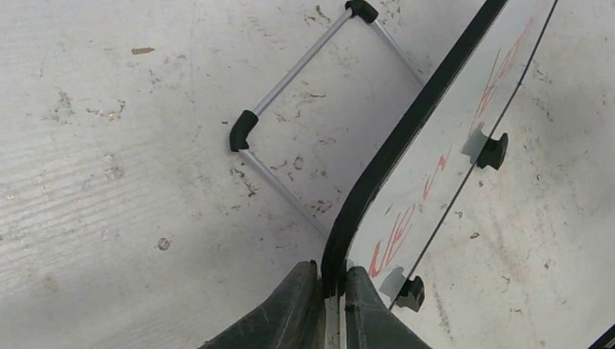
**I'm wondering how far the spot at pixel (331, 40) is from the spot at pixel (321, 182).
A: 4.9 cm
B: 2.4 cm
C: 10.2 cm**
C

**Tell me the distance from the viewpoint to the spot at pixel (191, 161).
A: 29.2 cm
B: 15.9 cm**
A

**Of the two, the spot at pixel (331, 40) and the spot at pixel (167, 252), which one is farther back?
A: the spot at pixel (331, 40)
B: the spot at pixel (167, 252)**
A

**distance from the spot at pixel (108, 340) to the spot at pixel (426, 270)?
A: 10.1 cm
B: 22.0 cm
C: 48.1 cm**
B

